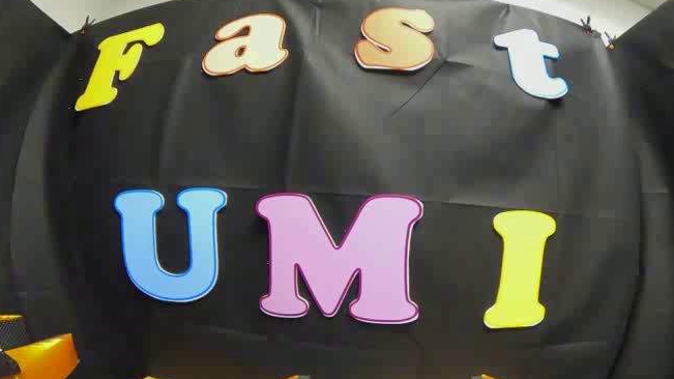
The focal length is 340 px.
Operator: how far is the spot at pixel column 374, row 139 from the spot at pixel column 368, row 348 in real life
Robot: 53.4 cm
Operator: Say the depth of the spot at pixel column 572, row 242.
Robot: 63.5 cm
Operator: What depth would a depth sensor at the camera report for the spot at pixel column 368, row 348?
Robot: 67.2 cm
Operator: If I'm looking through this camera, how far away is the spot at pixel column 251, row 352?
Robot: 70.6 cm
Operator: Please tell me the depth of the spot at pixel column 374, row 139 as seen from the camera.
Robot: 71.2 cm
